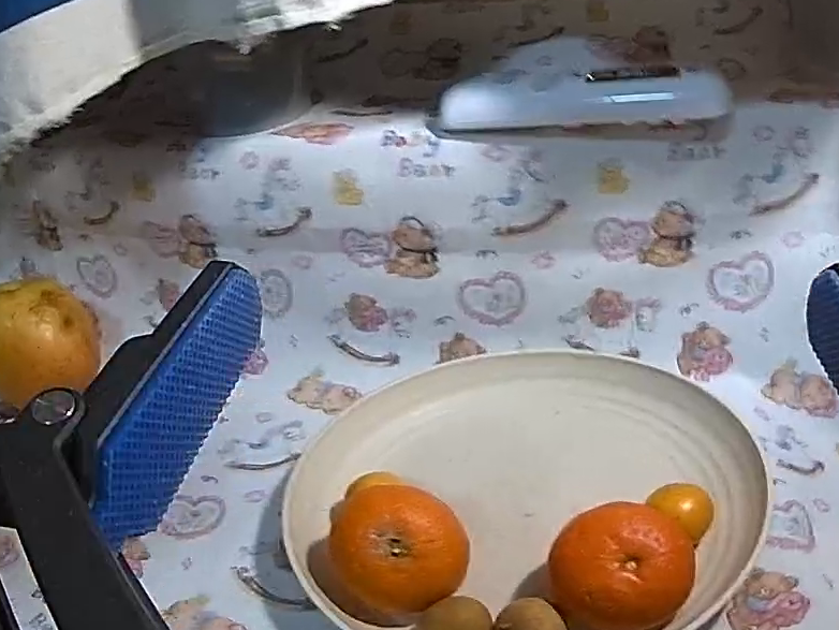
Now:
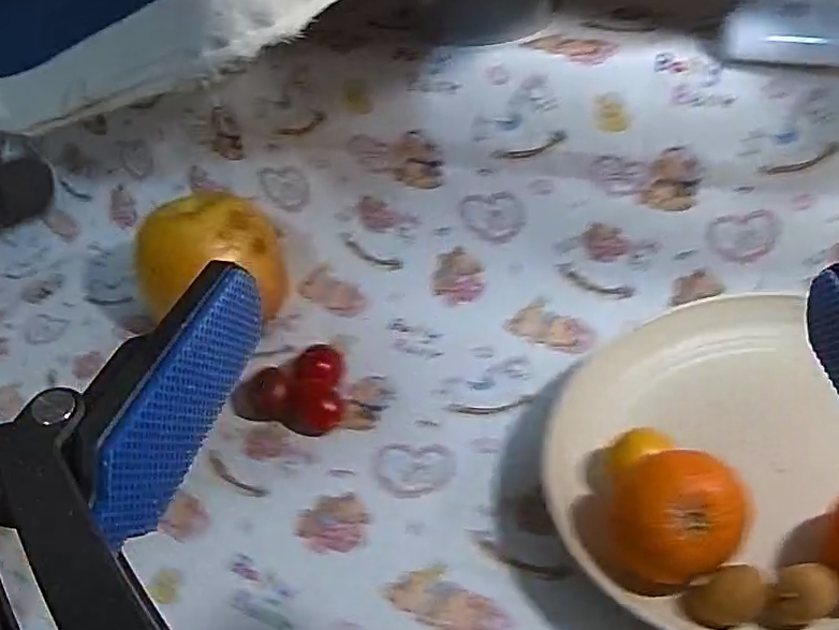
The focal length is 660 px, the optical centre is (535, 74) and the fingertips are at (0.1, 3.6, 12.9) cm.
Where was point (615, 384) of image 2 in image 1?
[366, 439]
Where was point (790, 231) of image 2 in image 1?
[536, 290]
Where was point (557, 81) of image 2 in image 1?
[298, 161]
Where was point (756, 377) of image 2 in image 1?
[511, 430]
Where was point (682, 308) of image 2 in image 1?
[434, 369]
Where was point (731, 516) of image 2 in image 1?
[434, 546]
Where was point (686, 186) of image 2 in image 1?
[426, 253]
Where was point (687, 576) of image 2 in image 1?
[409, 606]
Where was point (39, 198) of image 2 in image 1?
out of view
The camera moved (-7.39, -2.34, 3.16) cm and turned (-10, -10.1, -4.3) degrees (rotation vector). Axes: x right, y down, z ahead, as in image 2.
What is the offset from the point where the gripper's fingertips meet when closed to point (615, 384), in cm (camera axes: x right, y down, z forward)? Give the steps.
In image 1: (366, 439)
Lens distortion: too large to triangulate
Depth ≈ 27.1 cm
Right of the camera ≈ 3.6 cm
Down from the camera ≈ 13.9 cm
From the fingertips = (right, down, depth) − fingertips = (3.6, 13.9, 27.1) − (0.1, 3.6, 12.9) = (3.5, 10.3, 14.2) cm
Between the fingers? no
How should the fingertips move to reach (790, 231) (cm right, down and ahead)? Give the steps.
In image 1: (536, 290)
Lens distortion: too large to triangulate
Depth ≈ 30.9 cm
Right of the camera ≈ 12.9 cm
Down from the camera ≈ 7.9 cm
From the fingertips = (right, down, depth) − fingertips = (12.9, 7.9, 30.9) − (0.1, 3.6, 12.9) = (12.8, 4.3, 18.0) cm
Between the fingers? no
